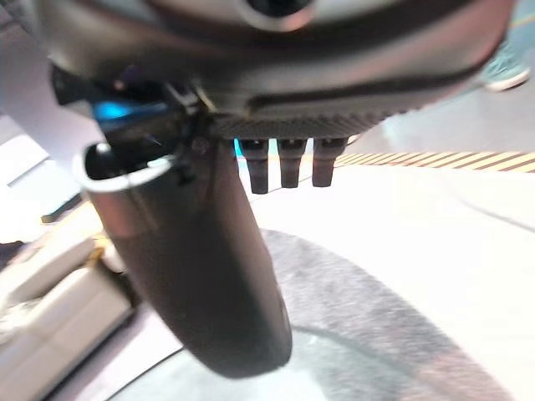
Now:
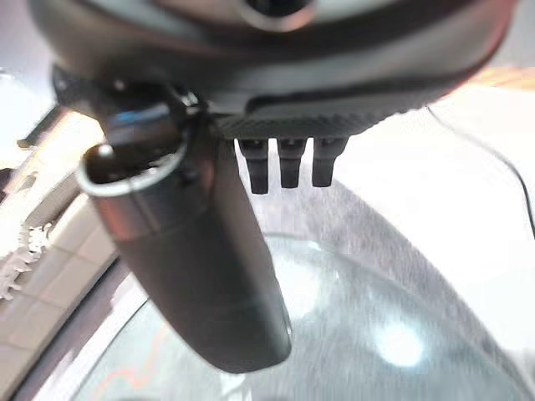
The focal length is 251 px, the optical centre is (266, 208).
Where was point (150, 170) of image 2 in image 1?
moved
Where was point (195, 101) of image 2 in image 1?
on the gripper
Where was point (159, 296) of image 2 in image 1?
on the gripper
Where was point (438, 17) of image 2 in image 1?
on the gripper
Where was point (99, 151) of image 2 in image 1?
on the gripper
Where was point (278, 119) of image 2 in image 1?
on the gripper
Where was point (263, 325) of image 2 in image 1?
on the gripper
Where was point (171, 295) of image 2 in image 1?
on the gripper
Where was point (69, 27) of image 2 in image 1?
on the gripper
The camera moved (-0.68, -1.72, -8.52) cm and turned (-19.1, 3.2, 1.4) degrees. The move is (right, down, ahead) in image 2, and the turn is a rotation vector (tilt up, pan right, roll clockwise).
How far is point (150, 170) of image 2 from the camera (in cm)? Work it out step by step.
In image 1: it moved, so can't triangulate
Depth ~ 5.1 cm
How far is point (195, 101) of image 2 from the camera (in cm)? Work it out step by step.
In image 1: it moves with the camera, so can't triangulate
Depth ~ 5.5 cm
